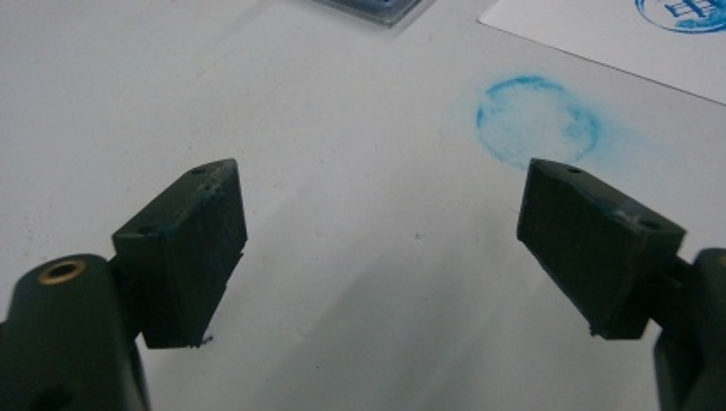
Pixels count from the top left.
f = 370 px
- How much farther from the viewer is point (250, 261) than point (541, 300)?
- By about 2.3 cm.
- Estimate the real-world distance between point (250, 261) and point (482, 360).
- Approximately 8.5 cm.
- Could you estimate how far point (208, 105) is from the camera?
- About 18.4 cm.
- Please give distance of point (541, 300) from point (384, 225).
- roughly 5.7 cm
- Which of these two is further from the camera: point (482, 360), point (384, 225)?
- That would be point (384, 225).
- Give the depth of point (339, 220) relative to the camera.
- Maybe 14.0 cm.
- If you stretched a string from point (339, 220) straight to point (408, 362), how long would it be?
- approx 5.5 cm
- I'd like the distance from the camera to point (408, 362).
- Close to 11.1 cm.
